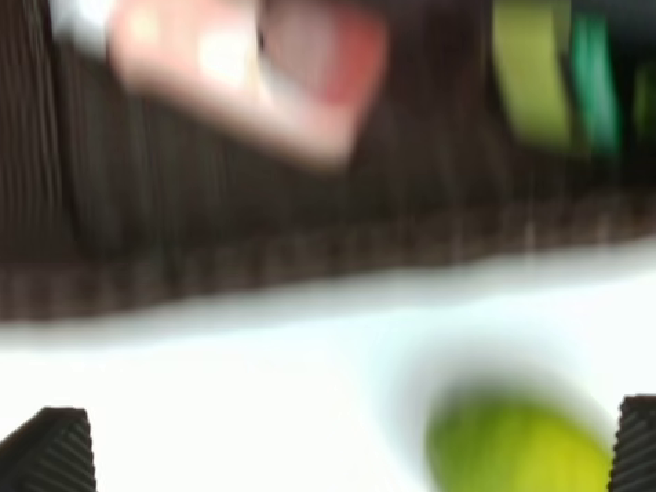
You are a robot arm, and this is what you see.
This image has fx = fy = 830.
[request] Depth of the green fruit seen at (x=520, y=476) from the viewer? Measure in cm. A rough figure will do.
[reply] 25 centimetres
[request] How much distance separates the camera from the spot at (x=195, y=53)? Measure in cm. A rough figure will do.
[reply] 28 centimetres
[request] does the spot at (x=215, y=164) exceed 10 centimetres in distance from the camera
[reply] Yes
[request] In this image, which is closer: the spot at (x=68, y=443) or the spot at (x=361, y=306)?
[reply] The spot at (x=68, y=443)
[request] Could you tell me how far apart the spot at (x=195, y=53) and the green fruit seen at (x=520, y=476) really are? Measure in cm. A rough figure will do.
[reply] 17 centimetres
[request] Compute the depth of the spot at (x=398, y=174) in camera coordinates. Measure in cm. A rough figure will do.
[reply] 30 centimetres
